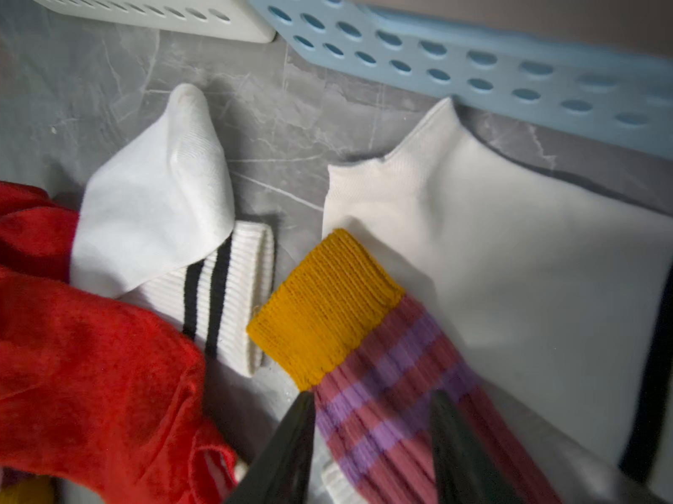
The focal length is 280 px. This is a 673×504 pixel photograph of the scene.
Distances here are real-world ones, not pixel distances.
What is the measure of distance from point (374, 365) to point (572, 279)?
0.260 feet

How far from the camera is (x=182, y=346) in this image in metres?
0.162

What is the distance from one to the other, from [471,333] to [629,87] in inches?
3.37

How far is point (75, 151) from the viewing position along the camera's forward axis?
21.5 centimetres

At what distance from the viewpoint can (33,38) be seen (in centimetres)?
23.5

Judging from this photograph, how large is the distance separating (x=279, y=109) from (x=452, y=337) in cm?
13.3

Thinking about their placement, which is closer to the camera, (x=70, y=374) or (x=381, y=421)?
(x=381, y=421)

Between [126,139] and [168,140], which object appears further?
[126,139]

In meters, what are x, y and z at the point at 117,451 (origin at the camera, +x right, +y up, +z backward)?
(-0.101, -0.087, -0.146)

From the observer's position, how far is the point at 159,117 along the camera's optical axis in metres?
0.182

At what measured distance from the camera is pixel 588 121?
8.3cm

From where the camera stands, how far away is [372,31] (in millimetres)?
86

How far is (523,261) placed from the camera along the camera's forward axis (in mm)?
102

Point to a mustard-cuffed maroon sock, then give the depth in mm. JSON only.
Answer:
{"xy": [353, 331], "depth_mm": 113}

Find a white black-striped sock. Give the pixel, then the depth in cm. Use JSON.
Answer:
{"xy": [536, 271], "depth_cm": 10.1}

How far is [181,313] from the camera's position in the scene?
169 mm

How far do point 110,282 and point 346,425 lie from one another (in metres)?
0.156

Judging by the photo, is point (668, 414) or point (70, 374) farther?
point (70, 374)

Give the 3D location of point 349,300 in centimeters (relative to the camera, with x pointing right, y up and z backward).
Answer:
(0.6, -1.8, -11.5)
